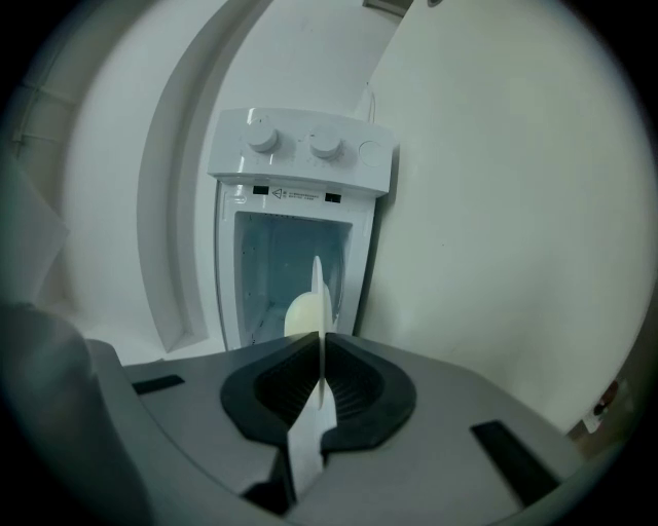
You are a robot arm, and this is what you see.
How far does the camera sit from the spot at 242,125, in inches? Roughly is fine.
Roughly 6 in.

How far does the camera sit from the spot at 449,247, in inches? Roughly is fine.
Roughly 4 in.

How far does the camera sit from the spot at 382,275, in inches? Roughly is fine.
Roughly 9 in.

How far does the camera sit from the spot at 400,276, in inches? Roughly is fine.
Roughly 7 in.

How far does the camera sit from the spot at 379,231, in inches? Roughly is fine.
Roughly 10 in.

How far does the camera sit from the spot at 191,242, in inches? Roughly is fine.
Roughly 20 in.

